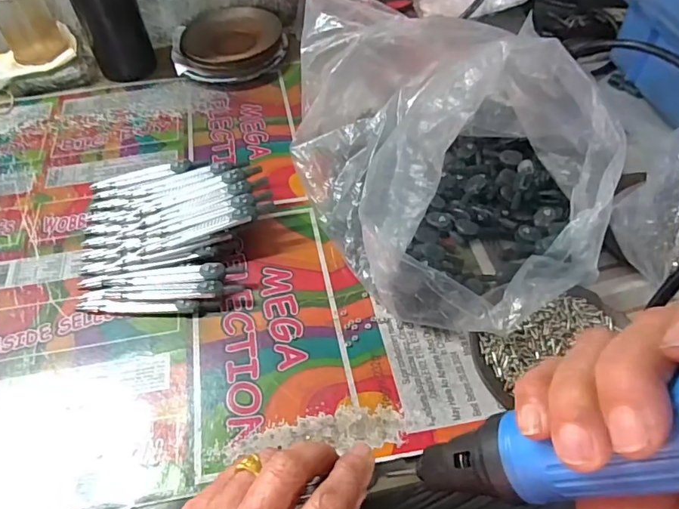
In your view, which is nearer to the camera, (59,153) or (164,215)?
(164,215)

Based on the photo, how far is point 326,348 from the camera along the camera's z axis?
341mm

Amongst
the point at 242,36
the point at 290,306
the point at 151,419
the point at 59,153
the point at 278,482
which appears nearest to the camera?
the point at 278,482

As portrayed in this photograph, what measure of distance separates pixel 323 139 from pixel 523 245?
187mm

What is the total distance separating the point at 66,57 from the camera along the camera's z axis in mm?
539

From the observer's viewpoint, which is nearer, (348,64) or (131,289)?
(131,289)

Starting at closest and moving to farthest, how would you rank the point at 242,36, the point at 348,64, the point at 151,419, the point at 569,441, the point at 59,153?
the point at 569,441 → the point at 151,419 → the point at 348,64 → the point at 59,153 → the point at 242,36

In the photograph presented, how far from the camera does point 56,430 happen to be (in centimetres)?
29.8

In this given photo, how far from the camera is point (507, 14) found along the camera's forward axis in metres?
0.598

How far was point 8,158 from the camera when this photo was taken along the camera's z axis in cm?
47.2

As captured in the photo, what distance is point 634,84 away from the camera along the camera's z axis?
52.3 centimetres

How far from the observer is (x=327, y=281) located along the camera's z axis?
0.379m

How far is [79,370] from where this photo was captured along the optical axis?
329 millimetres

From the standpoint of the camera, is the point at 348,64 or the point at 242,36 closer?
the point at 348,64

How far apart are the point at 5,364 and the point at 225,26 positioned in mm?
441

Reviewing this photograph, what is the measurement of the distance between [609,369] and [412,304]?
0.637ft

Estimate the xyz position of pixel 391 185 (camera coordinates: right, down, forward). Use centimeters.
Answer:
(4.0, -5.3, 37.9)

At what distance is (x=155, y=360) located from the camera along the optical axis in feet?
1.093

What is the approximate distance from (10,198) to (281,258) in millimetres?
268

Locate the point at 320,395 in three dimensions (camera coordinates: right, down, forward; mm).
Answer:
(-13, 96, 317)

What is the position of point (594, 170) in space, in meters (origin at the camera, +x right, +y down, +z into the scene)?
(0.192, -0.062, 0.372)

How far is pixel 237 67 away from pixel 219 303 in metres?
0.315

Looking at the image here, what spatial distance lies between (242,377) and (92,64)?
1.448 feet
